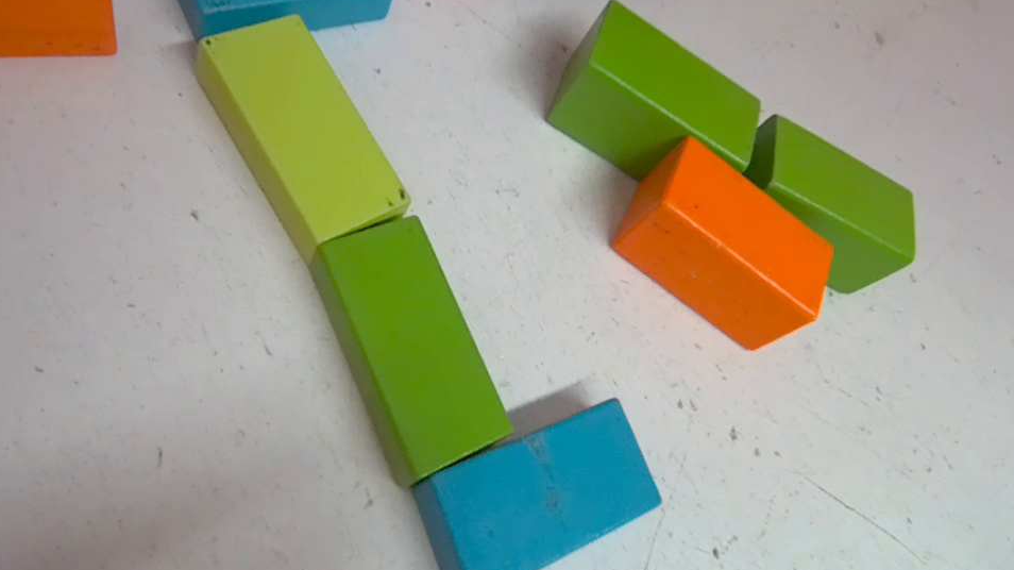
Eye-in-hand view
(1) The length of the blue block seen at x=537, y=496 is what in meters?
Solution: 0.060 m.
(2) Report the depth value at the blue block seen at x=537, y=496. I need it in meters.
Solution: 0.176 m.
